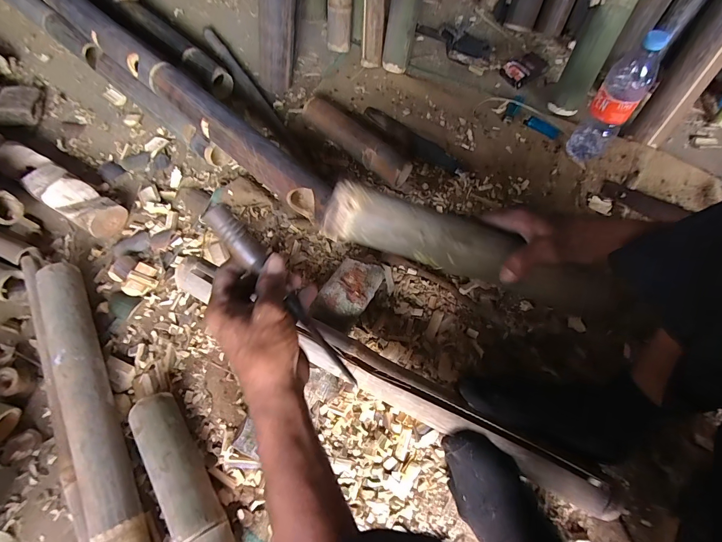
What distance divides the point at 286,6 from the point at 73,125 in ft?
1.736

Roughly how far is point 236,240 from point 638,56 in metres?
0.677

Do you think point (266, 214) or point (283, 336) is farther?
point (266, 214)

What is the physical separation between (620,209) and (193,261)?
0.752 meters

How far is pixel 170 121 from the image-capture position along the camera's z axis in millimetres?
710

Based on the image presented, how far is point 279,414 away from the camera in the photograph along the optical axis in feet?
0.868

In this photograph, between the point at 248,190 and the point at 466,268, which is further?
the point at 248,190

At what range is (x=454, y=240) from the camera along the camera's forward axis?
0.398 meters

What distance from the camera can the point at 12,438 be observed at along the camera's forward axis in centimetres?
51.5

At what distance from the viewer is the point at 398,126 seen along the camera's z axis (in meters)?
0.770

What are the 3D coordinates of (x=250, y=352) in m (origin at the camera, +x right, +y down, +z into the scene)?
(-0.087, 0.064, 0.280)

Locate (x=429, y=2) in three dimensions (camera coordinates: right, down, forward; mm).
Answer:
(176, -691, 910)

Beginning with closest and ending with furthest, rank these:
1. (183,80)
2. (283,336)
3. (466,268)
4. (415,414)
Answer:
1. (283,336)
2. (466,268)
3. (415,414)
4. (183,80)

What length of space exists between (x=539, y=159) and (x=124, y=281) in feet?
2.706

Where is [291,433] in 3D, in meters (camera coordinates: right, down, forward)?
(-0.051, 0.121, 0.262)

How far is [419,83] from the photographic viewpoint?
2.666 ft

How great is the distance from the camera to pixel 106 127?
776 millimetres

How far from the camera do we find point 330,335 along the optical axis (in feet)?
1.574

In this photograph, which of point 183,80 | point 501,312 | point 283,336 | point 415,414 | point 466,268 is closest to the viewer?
point 283,336

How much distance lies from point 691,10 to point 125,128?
121.0cm

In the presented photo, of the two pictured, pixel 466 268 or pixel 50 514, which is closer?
pixel 466 268

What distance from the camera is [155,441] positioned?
464 millimetres

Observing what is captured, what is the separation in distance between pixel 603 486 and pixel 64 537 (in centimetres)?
70.4
